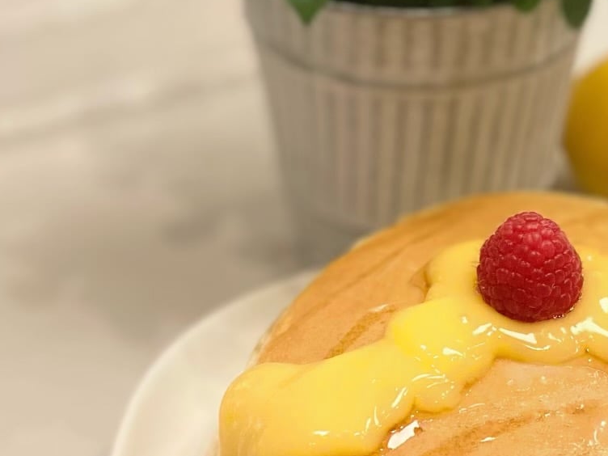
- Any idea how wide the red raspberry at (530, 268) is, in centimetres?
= 2.5
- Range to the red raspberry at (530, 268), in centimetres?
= 47.9
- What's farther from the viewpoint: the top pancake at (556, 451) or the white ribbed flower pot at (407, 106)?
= white ribbed flower pot
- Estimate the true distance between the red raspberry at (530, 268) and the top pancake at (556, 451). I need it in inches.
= 1.9
